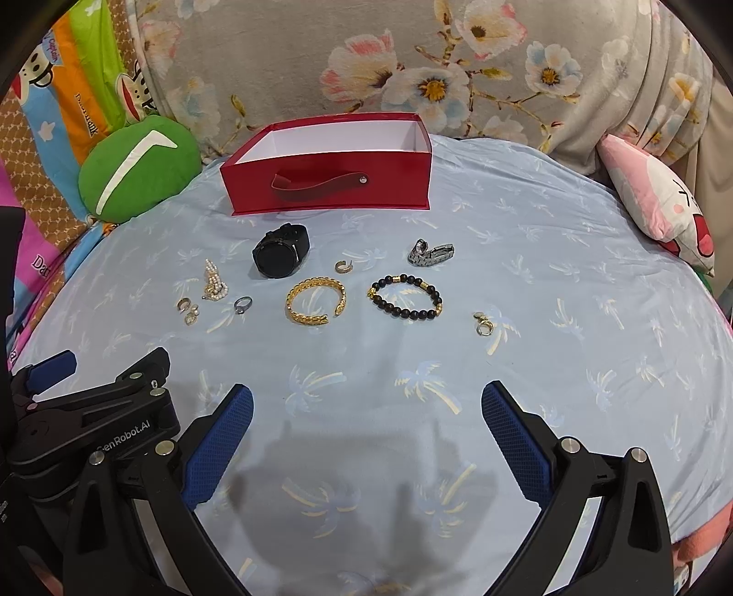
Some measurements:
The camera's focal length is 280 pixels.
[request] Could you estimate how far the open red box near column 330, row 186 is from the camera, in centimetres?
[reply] ~36.7 cm
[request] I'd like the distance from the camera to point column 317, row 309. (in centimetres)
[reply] ~26.9 cm
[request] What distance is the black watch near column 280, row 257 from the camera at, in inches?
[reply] ~11.4 in
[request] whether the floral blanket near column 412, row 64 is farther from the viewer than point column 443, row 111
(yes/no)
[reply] No
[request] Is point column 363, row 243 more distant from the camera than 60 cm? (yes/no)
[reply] No
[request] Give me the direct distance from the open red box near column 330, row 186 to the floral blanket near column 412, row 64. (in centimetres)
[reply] ~41.7 cm
